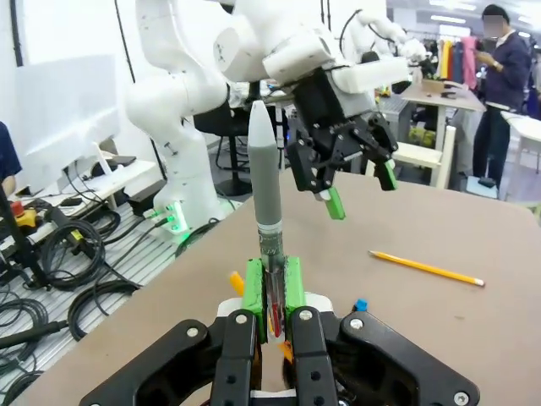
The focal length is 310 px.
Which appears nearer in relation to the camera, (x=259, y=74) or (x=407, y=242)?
(x=259, y=74)

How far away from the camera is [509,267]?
0.36m

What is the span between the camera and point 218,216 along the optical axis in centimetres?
77.2

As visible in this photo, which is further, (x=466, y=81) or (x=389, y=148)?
(x=466, y=81)

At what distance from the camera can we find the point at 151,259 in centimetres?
67.4

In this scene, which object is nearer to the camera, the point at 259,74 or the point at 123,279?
the point at 259,74

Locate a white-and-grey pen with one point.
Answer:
(264, 169)

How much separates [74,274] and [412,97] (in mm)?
2042

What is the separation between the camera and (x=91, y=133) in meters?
0.90

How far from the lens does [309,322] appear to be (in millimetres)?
96

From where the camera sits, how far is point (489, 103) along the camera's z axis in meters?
1.86

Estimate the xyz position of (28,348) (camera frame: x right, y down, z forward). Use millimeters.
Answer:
(-472, 267, 411)

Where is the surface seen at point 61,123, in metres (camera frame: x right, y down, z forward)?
(-0.648, -0.268, 0.760)

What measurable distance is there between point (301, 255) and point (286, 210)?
0.14m

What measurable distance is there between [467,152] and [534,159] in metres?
0.96

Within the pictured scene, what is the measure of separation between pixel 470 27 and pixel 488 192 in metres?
3.63

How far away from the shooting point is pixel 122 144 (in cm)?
223.1

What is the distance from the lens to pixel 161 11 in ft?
1.79
